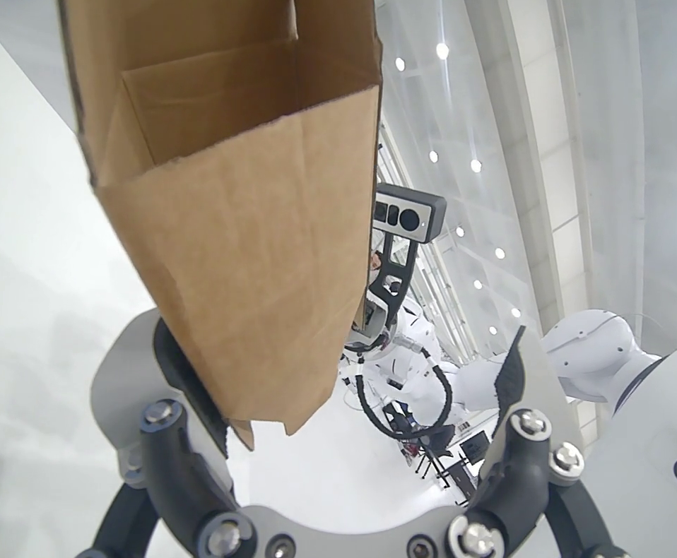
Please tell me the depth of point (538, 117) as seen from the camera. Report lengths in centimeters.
419.5 cm

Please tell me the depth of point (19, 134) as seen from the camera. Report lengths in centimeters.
36.2 cm

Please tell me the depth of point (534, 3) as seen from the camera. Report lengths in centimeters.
368.1 cm

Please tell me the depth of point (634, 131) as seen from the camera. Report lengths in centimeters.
360.7 cm

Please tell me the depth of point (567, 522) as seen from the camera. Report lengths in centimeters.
6.7 cm

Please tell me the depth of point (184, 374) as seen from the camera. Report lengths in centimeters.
9.2 cm

